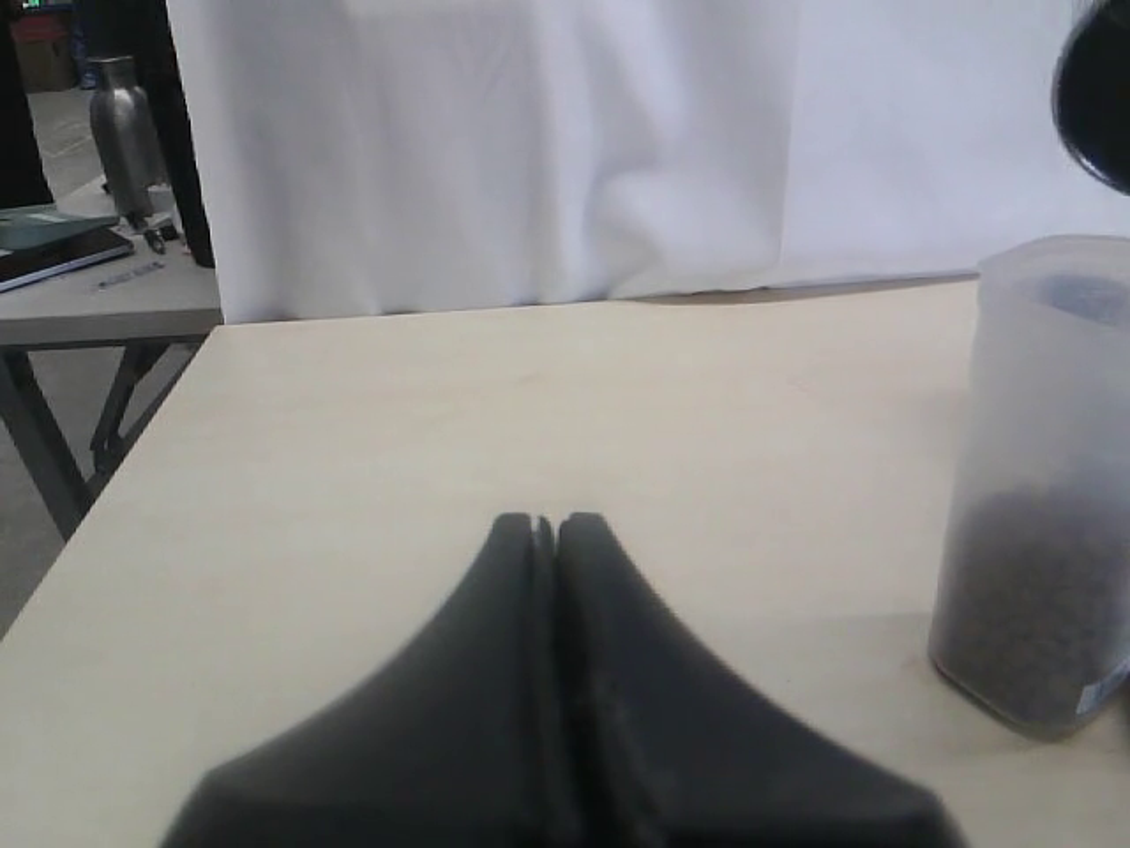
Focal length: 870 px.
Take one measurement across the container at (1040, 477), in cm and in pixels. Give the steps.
Real size ≈ 16.9 cm
Edges: (1029, 244), (1029, 734)
Size in the image = 734 − 244 = 490 px
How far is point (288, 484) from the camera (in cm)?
47.8
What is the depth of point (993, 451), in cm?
27.1
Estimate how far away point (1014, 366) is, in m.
0.253
